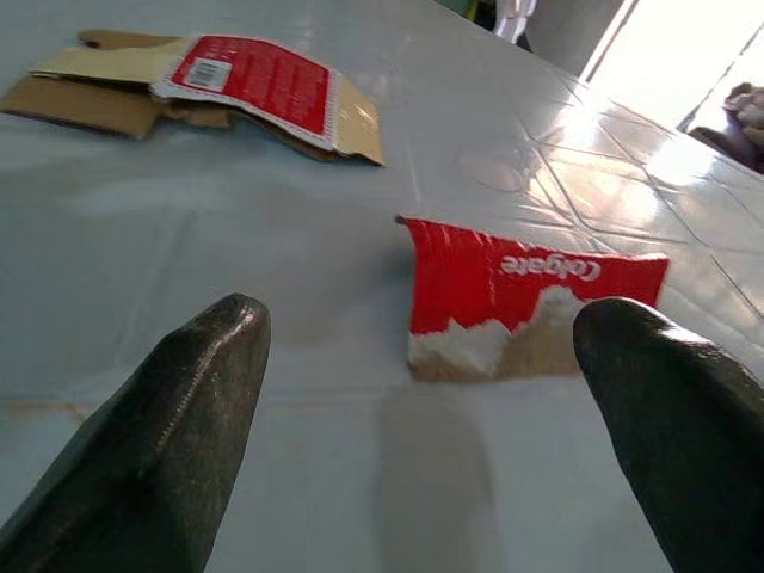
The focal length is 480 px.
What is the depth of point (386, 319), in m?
0.17
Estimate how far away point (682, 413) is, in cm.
7.0
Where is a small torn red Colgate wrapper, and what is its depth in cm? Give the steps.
Location: (497, 301)
Opposite edges: (513, 377), (533, 244)
Span in pixels = sqrt((533 - 513)^2 + (377 - 244)^2) = 134 px
True span ≈ 5.1 cm
Depth = focal length * true span / span in pixels = 480 * 5.1 / 134 = 18.3 cm
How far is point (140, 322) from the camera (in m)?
0.14
